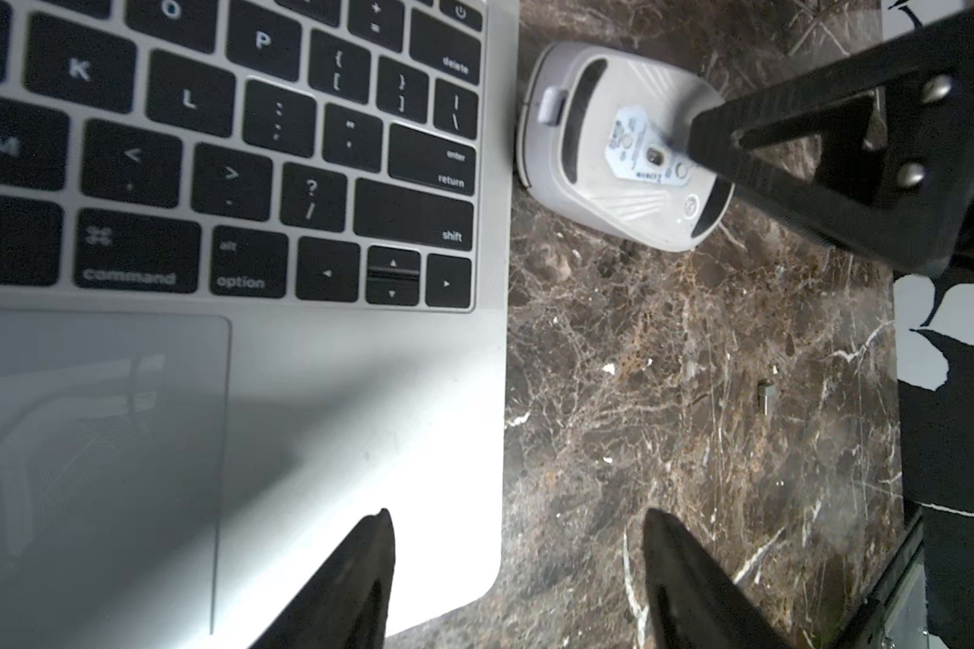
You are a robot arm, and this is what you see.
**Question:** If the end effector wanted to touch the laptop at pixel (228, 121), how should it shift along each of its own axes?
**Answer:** left: 7.3cm, up: 7.8cm and forward: 5.0cm

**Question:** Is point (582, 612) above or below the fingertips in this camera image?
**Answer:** below

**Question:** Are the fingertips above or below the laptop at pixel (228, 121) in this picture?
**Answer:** below

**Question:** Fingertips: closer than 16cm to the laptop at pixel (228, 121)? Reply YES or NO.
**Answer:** YES

